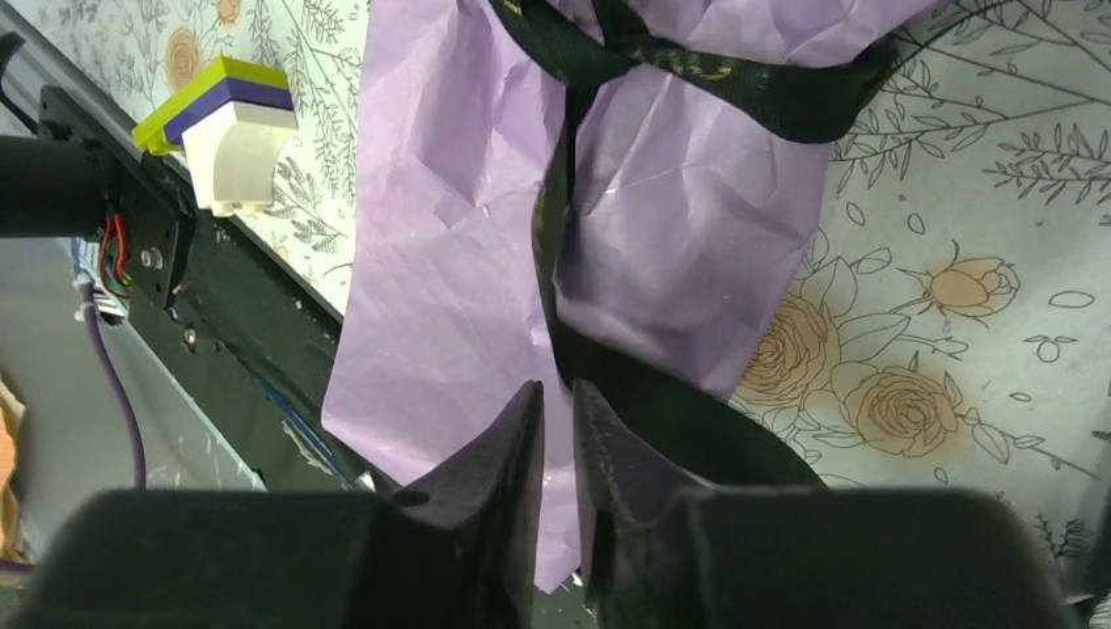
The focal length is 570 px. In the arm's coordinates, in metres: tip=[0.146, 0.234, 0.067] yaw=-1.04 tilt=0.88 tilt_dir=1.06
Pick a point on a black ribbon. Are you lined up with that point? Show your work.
Black ribbon: at (700, 433)
Going straight down, the gripper lands at: (575, 382)
Offset right in the image ≈ 0.029 m
Offset up in the image ≈ -0.014 m
Image right, in the arm's axes = (cos(yaw), sin(yaw)) = (cos(-1.04), sin(-1.04)) = (0.506, -0.862)
Image up, in the arm's axes = (-sin(yaw), cos(yaw)) = (0.862, 0.506)
Move = offset right · image right + offset up · image up = 0.029 · (0.506, -0.862) + (-0.014) · (0.862, 0.506) = (0.003, -0.032) m
New position = tip + move = (0.146, 0.234) + (0.003, -0.032) = (0.149, 0.202) m
Distance to move = √(0.003² + (-0.032)²) = 0.032 m
Lined up (within 0.02 m)? 0.032 ≥ 0.02, so no
